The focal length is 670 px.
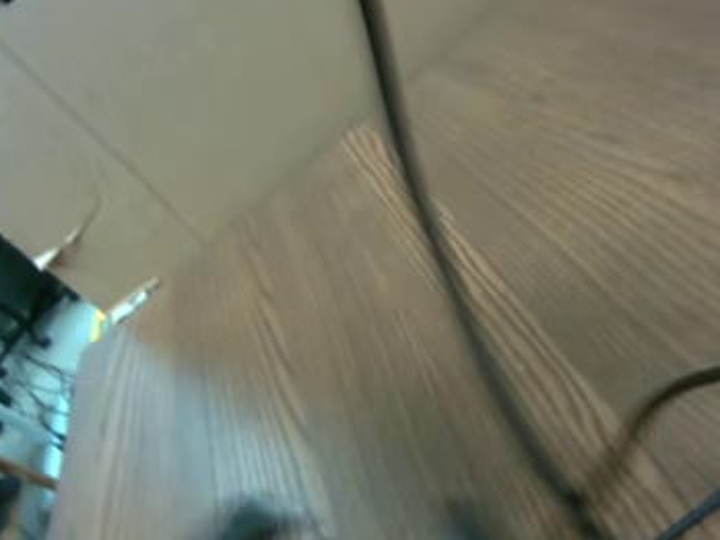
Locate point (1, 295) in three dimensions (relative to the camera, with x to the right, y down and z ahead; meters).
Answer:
(-1.683, 0.122, 3.141)

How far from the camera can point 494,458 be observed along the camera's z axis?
34.2 cm

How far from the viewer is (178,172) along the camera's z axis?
73.6 centimetres

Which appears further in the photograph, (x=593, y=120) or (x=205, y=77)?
(x=205, y=77)

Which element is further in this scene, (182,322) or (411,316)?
(182,322)

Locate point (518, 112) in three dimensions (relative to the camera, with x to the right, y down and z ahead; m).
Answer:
(0.132, -0.131, 0.558)

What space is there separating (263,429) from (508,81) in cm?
37.4

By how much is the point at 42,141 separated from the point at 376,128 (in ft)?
1.114

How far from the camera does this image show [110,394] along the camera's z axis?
66.5 cm

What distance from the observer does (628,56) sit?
1.700 feet

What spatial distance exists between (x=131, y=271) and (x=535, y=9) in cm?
52.7

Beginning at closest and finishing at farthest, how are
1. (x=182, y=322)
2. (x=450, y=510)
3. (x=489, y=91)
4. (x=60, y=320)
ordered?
(x=450, y=510)
(x=489, y=91)
(x=182, y=322)
(x=60, y=320)

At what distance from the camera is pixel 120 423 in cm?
61.2

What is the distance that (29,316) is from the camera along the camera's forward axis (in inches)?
126.60

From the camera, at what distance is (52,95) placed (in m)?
0.658

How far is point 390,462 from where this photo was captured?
38.3 centimetres

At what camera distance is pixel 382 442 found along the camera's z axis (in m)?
0.397

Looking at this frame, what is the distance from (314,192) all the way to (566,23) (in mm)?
290

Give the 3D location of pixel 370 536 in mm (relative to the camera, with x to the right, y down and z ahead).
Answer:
(6, 144, 356)

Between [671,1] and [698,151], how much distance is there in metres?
0.203

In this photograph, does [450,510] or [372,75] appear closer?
[450,510]

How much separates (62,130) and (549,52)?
47.8cm

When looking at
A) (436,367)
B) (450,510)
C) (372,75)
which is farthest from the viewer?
(372,75)
